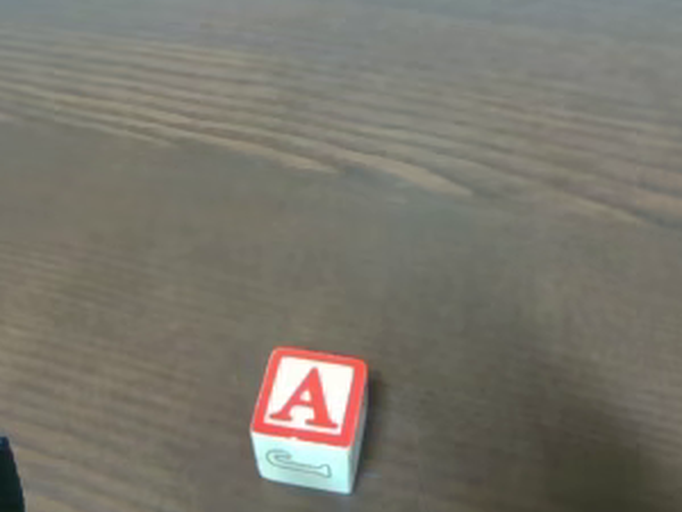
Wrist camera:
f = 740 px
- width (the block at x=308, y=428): 31 mm.
